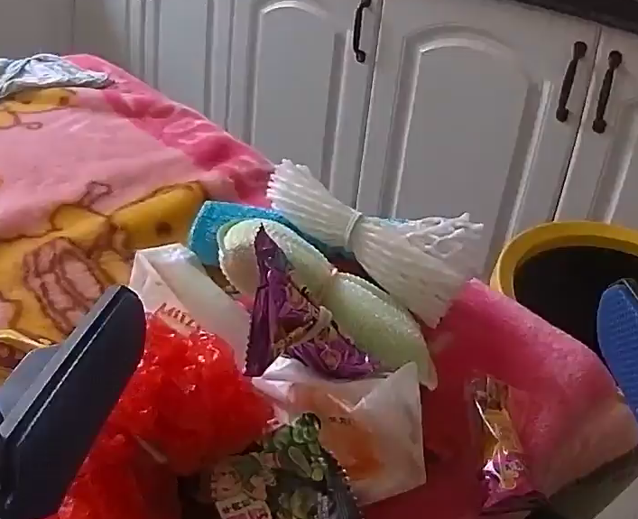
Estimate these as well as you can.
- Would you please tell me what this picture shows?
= A pile of assorted wrappers, packets and soft packaging lies in front of a patterned pink blanket, with cabinets behind and a bin to the right.
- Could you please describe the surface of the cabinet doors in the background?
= The cabinet doors have raised panels with arched tops.
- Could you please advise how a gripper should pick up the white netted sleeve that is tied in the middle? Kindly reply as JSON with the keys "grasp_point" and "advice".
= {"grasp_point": "the tied middle", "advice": "Close gently around the gathered part and lift slowly so the netting does not snag on nearby items."}
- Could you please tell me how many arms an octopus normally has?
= An octopus normally has eight arms.
- Report the depth value at the purple wrapper seen at [292, 319]. In m, please.
= 0.243
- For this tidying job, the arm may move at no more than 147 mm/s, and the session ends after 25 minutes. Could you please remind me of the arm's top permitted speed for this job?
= 147 mm/s
- How far is the purple wrapper seen at [292, 319] to point [155, 376] in m?
= 0.069
- If you measured from the camera, would the green snack packet seen at [274, 490] or the small purple-yellow wrapper seen at [500, 445] be closer?
= green snack packet
